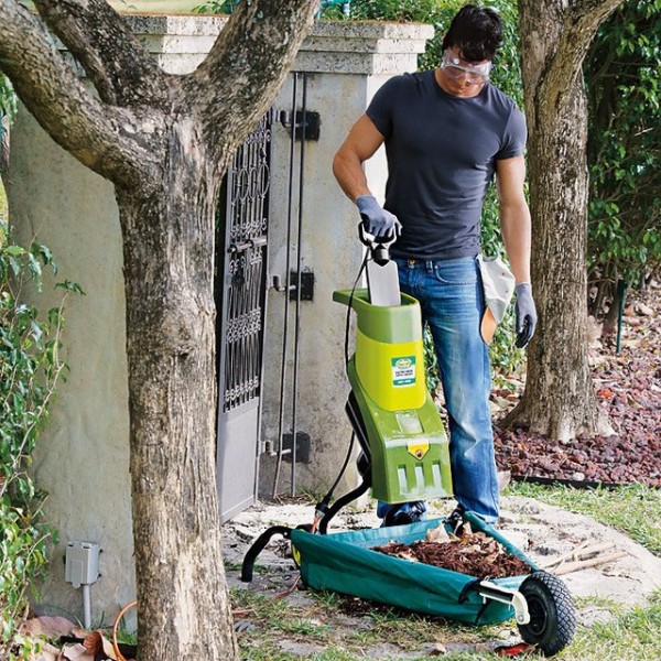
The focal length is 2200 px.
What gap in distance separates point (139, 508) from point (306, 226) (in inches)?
134

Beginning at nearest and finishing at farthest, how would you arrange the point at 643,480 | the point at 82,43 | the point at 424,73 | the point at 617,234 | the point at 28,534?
the point at 82,43, the point at 28,534, the point at 424,73, the point at 643,480, the point at 617,234

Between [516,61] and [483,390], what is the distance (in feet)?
16.3

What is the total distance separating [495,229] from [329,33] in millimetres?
3891

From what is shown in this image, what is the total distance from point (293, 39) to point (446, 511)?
4.02 m

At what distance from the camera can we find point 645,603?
8.02 metres

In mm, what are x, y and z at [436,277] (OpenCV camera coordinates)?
(403, -202, 8341)

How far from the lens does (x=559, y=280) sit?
446 inches

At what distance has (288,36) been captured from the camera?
596 cm

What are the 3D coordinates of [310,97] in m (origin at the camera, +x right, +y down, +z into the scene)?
(-0.09, -0.98, 9.26)

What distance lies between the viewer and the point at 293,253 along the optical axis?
31.0ft

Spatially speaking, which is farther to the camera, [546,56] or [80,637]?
[546,56]

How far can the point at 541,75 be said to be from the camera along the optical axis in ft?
36.1

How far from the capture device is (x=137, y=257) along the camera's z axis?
602 centimetres

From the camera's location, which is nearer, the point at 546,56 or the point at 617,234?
the point at 546,56

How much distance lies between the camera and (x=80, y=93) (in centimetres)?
551

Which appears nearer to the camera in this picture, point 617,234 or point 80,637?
point 80,637

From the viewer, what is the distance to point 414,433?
788cm

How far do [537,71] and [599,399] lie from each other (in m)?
2.92

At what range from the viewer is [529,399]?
11662mm

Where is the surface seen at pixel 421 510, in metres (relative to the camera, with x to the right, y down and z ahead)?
(0.35, 0.70, 8.52)

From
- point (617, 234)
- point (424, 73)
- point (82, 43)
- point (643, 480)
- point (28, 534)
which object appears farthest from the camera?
point (617, 234)

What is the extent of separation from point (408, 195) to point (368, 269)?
441 mm
